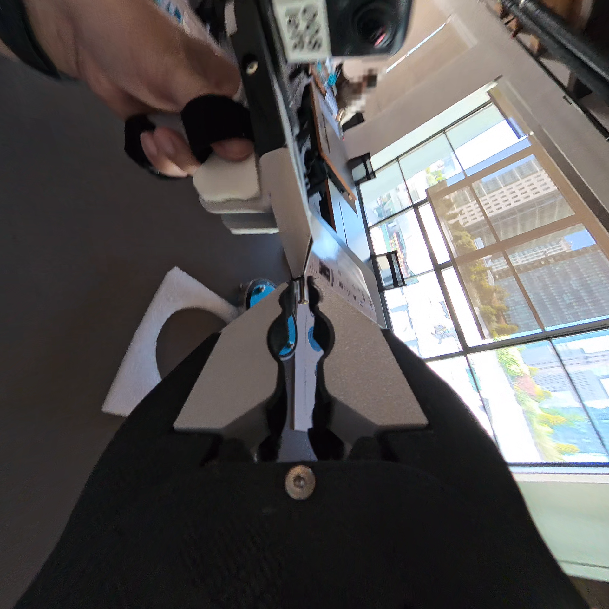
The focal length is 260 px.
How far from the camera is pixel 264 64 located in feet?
0.382

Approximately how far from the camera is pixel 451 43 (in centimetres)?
444.3

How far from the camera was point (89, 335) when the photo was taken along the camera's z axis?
0.548 feet

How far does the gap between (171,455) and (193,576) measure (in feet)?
0.080

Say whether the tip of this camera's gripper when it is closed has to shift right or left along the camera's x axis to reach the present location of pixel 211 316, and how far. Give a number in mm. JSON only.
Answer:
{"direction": "left", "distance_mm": 89}

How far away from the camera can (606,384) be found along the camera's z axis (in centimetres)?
238.9

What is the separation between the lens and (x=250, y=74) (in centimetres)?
11.8

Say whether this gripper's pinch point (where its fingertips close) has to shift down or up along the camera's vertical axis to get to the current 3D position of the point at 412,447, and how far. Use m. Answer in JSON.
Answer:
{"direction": "down", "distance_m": 0.046}

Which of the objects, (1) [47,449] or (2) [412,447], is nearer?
(2) [412,447]

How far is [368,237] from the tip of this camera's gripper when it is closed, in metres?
4.685

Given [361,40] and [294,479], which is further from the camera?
[361,40]

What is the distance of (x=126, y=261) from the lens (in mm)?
201

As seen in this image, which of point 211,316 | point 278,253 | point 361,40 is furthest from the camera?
point 278,253

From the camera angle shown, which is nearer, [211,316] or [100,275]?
[100,275]

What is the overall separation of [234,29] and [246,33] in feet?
0.052

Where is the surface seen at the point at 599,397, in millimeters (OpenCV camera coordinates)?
(2765, 874, 2391)

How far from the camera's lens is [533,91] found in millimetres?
3297

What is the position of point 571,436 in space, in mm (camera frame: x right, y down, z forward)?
(2539, 1257, 2430)

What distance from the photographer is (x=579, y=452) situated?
2.373m

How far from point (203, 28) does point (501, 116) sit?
4939 mm

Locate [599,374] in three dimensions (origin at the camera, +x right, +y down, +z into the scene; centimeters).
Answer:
(280.4, 66.8, 243.0)

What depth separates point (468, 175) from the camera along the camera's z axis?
377.5 centimetres

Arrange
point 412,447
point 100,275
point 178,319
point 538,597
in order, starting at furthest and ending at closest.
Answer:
point 178,319, point 100,275, point 412,447, point 538,597

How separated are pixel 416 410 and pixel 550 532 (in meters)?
3.806

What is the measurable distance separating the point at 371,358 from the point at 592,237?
162.20 inches

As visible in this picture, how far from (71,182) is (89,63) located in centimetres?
7.7

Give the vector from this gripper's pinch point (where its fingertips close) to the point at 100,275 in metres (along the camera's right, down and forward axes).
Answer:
(-0.145, -0.008, 0.030)
